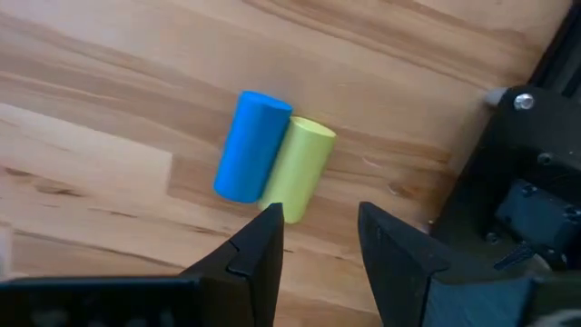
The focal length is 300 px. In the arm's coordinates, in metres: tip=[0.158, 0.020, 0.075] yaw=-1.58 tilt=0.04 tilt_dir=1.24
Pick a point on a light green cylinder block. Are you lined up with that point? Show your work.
Light green cylinder block: at (298, 168)
Spot straight below the gripper: (318, 159)
Gap right in the picture: about -0.012 m
Gap up in the picture: about -0.005 m
Picture right, in the arm's axes = (cos(yaw), sin(yaw)) = (cos(-1.58), sin(-1.58)) = (-0.009, -1.000)
Picture up, in the arm's axes = (-sin(yaw), cos(yaw)) = (1.000, -0.009)
Move = gap right * picture right + gap up * picture up = -0.012 * (-0.009, -1.000) + (-0.005) * (1.000, -0.009) = (-0.005, 0.012) m
Target = tip + move = (0.158, 0.020) + (-0.005, 0.012) = (0.153, 0.032) m
Distance to move = sqrt((-0.005)^2 + 0.012^2) = 0.013 m
Lined up (within 0.02 m)? 0.013 < 0.02, so yes
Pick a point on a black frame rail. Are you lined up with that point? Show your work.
Black frame rail: at (556, 56)
Spot straight below the gripper: (318, 159)
Gap right in the picture: about 0.134 m
Gap up in the picture: about 0.055 m
Picture right, in the arm's axes = (cos(yaw), sin(yaw)) = (cos(-1.58), sin(-1.58)) = (-0.009, -1.000)
Picture up, in the arm's axes = (-sin(yaw), cos(yaw)) = (1.000, -0.009)
Move = gap right * picture right + gap up * picture up = 0.134 * (-0.009, -1.000) + 0.055 * (1.000, -0.009) = (0.054, -0.134) m
Target = tip + move = (0.158, 0.020) + (0.054, -0.134) = (0.212, -0.114) m
Distance to move = sqrt(0.054^2 + (-0.134)^2) = 0.144 m
Lined up (within 0.02 m)? 0.144 >= 0.02, so no
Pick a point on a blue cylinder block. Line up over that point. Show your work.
Blue cylinder block: at (252, 144)
Spot straight below the gripper: (318, 159)
Gap right in the picture: about -0.037 m
Gap up in the picture: about 0.009 m
Picture right, in the arm's axes = (cos(yaw), sin(yaw)) = (cos(-1.58), sin(-1.58)) = (-0.009, -1.000)
Picture up, in the arm's axes = (-sin(yaw), cos(yaw)) = (1.000, -0.009)
Move = gap right * picture right + gap up * picture up = -0.037 * (-0.009, -1.000) + 0.009 * (1.000, -0.009) = (0.009, 0.037) m
Target = tip + move = (0.158, 0.020) + (0.009, 0.037) = (0.167, 0.057) m
Distance to move = sqrt(0.009^2 + 0.037^2) = 0.038 m
Lined up to begin with (within 0.02 m)? 0.038 >= 0.02, so no
